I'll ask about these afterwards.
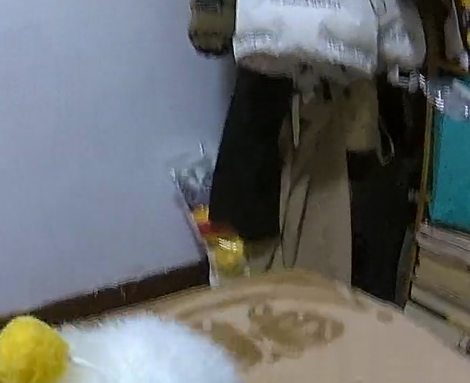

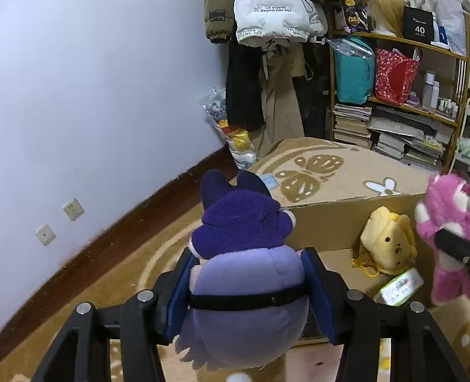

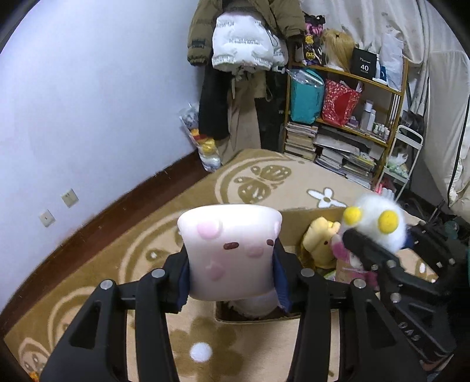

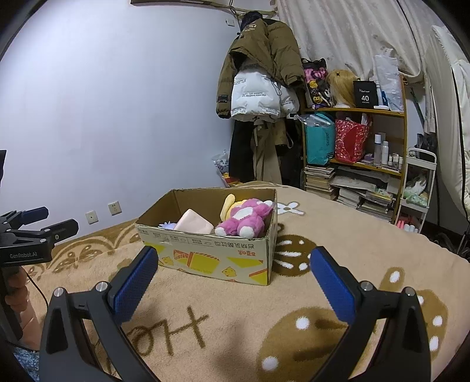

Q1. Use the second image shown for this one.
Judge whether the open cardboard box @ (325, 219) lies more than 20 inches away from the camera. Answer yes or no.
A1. no

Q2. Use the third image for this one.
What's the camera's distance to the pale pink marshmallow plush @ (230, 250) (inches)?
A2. 3.5 inches or so.

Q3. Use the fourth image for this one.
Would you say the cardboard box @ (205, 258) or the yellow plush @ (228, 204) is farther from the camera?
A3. Farther: the yellow plush

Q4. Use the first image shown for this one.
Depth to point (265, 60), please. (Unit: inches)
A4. The camera is 34.3 inches from point (265, 60).

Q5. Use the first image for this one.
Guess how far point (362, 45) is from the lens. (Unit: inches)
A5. It's roughly 32.0 inches from the lens.

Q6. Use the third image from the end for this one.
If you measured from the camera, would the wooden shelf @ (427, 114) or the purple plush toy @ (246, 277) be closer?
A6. The purple plush toy sits closer.

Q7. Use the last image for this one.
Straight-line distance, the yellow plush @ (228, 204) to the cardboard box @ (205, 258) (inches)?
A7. Around 4.6 inches.

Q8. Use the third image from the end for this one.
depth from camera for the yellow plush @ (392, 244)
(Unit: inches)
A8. 8.4 inches.

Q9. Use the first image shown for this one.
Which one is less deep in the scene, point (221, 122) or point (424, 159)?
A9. Point (424, 159), I think.

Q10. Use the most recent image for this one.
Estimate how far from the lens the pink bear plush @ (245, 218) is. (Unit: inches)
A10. About 9.9 inches from the camera.

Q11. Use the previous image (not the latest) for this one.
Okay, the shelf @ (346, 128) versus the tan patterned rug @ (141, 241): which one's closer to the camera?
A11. The tan patterned rug sits closer.

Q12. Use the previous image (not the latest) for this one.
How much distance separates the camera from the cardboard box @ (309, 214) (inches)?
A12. About 10.0 inches.

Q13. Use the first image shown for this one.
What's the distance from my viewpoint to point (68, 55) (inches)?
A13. 42.4 inches, roughly.

